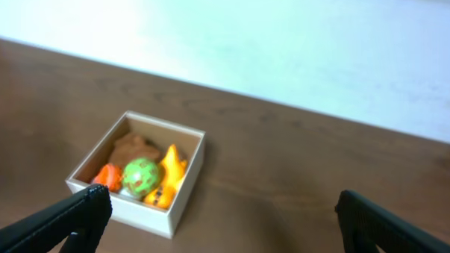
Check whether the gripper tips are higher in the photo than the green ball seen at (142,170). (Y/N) N
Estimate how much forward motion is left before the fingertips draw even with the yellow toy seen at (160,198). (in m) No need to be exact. 0.26 meters
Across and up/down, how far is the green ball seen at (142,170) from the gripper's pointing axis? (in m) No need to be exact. left 0.14 meters and down 0.18 meters
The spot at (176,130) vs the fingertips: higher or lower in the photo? higher
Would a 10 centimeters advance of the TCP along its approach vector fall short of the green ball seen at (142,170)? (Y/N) Y
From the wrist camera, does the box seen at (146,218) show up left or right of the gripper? left
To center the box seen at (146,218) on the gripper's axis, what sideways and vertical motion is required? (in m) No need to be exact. left 0.13 meters and down 0.25 meters
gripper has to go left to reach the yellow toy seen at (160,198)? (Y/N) Y
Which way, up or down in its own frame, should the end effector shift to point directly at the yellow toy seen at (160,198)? down
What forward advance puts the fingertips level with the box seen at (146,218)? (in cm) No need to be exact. 23 centimeters
